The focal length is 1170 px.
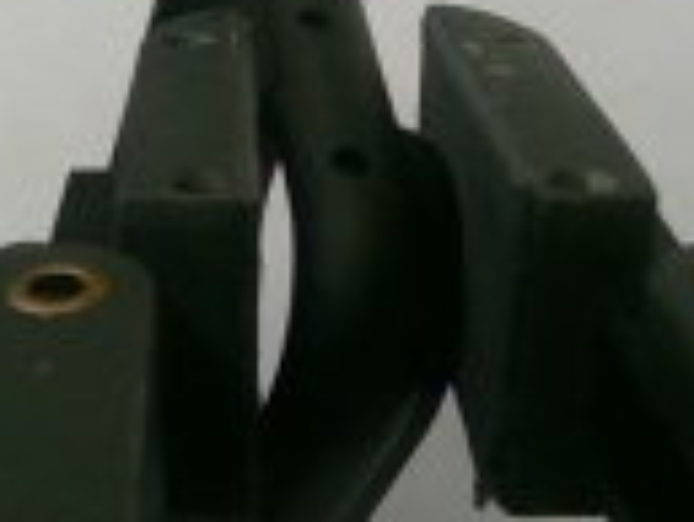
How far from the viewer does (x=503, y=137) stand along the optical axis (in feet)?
0.276

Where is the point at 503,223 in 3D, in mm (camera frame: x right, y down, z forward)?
(11, -3, 81)

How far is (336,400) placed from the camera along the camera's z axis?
90 mm

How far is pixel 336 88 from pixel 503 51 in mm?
15

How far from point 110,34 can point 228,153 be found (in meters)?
0.275

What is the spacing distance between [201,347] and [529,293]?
0.022m

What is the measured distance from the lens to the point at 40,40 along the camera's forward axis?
0.363 m

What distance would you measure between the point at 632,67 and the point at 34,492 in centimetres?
20.5

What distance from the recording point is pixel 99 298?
7.1cm

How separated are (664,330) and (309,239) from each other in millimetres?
31

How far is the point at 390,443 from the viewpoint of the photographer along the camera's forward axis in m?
0.094

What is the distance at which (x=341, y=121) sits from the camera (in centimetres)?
10.0

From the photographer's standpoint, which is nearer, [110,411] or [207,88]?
[110,411]

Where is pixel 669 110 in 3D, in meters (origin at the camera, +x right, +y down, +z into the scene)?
(0.063, -0.030, 0.234)

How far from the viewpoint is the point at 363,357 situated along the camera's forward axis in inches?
3.54

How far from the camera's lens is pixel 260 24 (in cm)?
11.2

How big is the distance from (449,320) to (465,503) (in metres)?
0.147

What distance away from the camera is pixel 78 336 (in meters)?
0.068

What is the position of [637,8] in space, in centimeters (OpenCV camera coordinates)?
(6.0, -5.3, 24.5)
